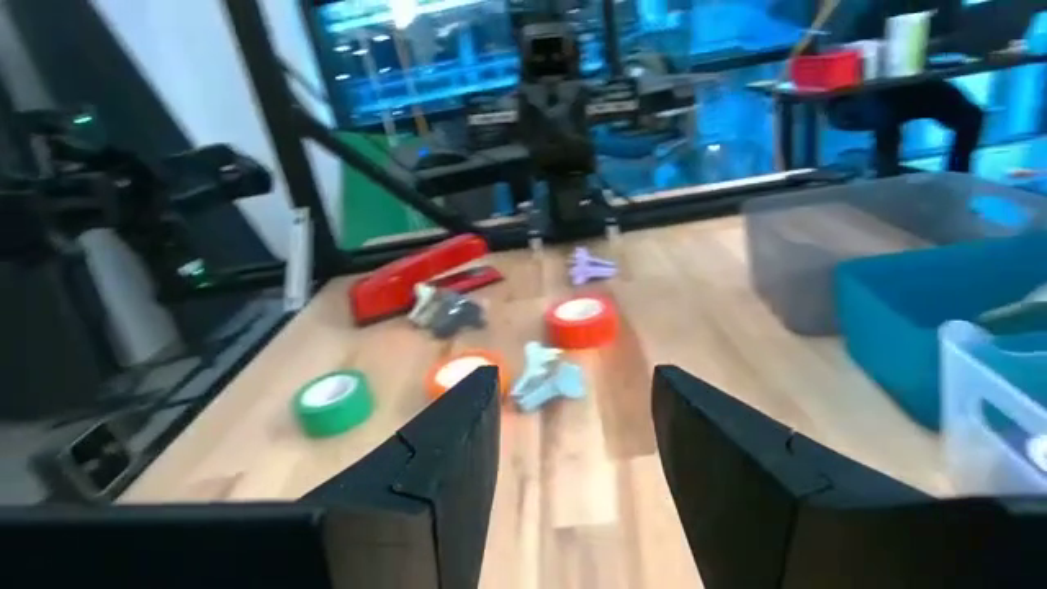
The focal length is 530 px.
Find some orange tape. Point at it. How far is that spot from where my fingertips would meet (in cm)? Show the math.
Where the fingertips would meet: at (584, 384), depth: about 10.9 cm
Orange tape: at (583, 316), depth: about 48.0 cm
Ahead = object depth - fingertip depth = 48.0 - 10.9 = 37.1 cm
Right of the fingertips: about 3.4 cm
Down from the fingertips: about 0.1 cm
Distance = sqrt(ahead^2 + right^2 + down^2) = sqrt(37.1^2 + 3.4^2 + 0.1^2) = 37.3 cm
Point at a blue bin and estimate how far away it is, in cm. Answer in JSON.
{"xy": [907, 292], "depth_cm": 39.0}
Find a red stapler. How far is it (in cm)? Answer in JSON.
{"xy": [383, 292], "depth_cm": 60.7}
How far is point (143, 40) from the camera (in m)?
2.854
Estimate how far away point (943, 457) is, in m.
0.293
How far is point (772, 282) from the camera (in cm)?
45.8
